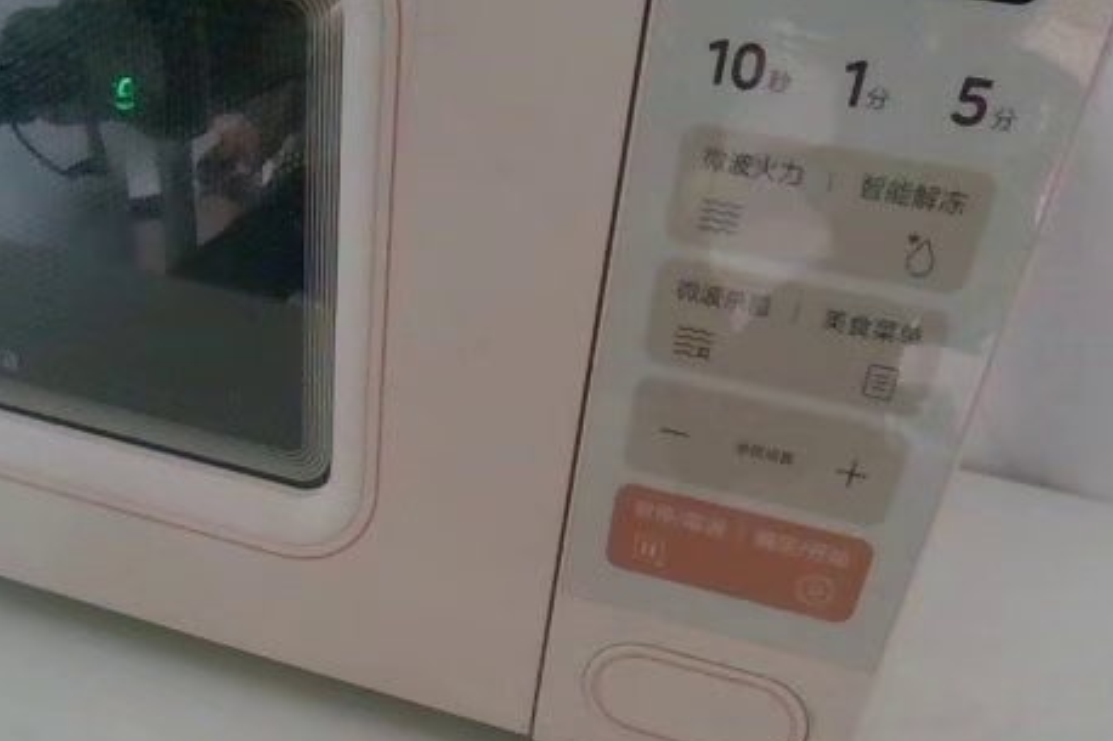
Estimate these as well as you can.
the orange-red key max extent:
5.9 centimeters
